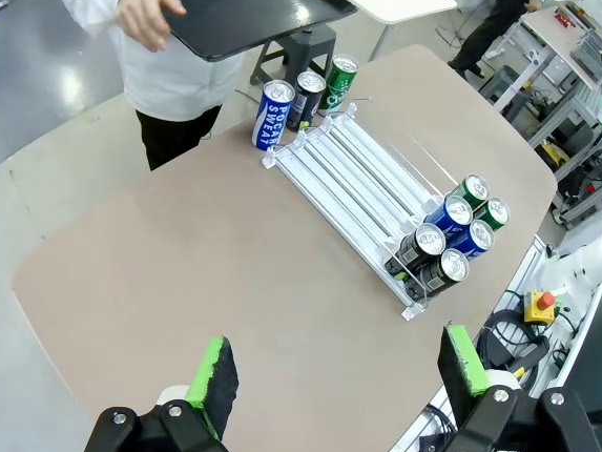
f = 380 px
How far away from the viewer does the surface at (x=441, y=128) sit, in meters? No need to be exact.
About 0.86 m from the camera.
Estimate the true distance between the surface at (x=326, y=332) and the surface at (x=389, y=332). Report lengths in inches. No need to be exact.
It comes to 4 in.
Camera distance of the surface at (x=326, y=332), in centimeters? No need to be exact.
I'd say 57 cm.
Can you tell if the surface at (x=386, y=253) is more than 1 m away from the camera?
Nope
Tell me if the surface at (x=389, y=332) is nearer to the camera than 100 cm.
Yep
